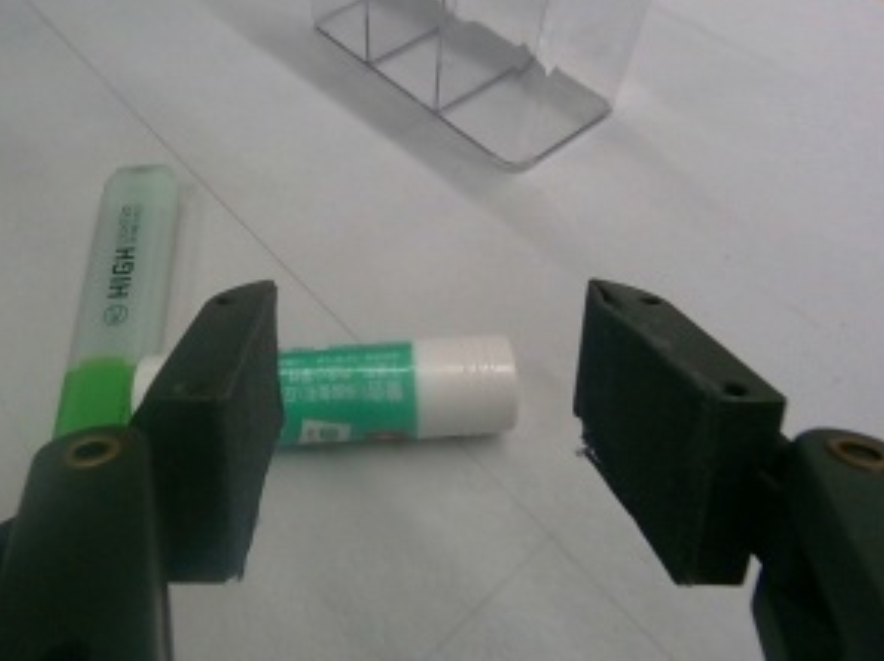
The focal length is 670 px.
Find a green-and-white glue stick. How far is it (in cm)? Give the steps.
Position in the image: (428, 388)
Opposite edges: (395, 344), (401, 438)
Span in pixels = sqrt((401 - 395)**2 + (438 - 344)**2) = 94 px
Physical span ~ 2.4 cm
Depth = focal length * physical span / span in pixels = 670 * 2.4 / 94 = 17.1 cm
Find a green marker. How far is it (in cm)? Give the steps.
Position in the image: (117, 336)
Opposite edges: (84, 295), (161, 311)
Span in pixels = sqrt((161 - 84)**2 + (311 - 295)**2) = 79 px
Physical span ~ 2.3 cm
Depth = focal length * physical span / span in pixels = 670 * 2.3 / 79 = 19.5 cm
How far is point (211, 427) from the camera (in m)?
0.073
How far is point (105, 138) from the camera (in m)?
0.256
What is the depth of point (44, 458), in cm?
6.7
